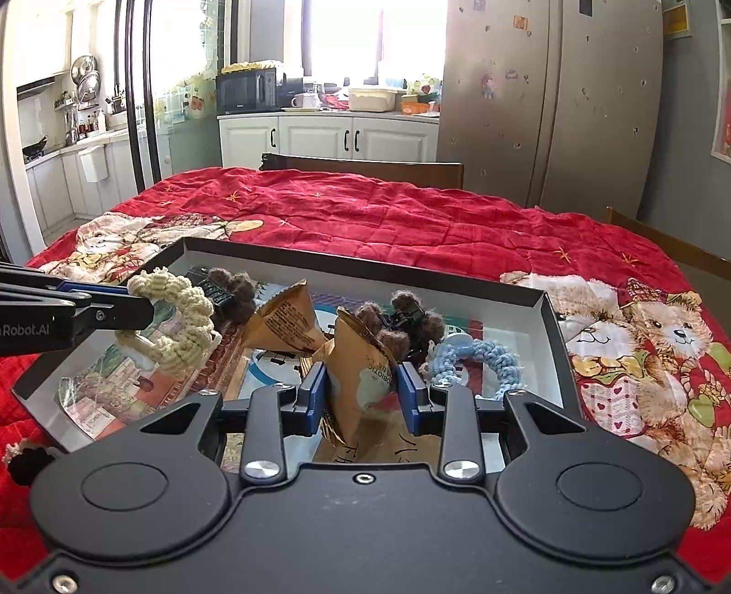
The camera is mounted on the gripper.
Which is nearer in depth, the box at (561,362) or the spot at pixel (358,357)? Answer in a sentence.
Answer: The spot at pixel (358,357) is closer to the camera.
Report the depth value at the spot at pixel (133,342). In cm, please. Answer in a sentence.
Answer: It's 16.1 centimeters away.
Depth estimate for the spot at pixel (172,153), please. In cm, please. Tell me briefly.
Answer: 175.4 centimeters from the camera.
In three-dimensional space, how far apart are the box at (561,362) and the spot at pixel (430,448)? In cm, please. Answer in a sentence.
Answer: I'd say 9.5 centimeters.
From the spot at pixel (355,118), how far is the spot at pixel (133,342)? In cm, please. Answer in a sentence.
Answer: They're about 171.5 centimeters apart.
The spot at pixel (556,117) and the spot at pixel (355,118): which one is nearer to the camera? Answer in a sentence.
Answer: The spot at pixel (556,117) is closest.
Work out how far the spot at pixel (590,359) is from the camera's viewpoint. In cm, please. Answer in a sentence.
Answer: The camera is 21.9 centimeters from the spot at pixel (590,359).
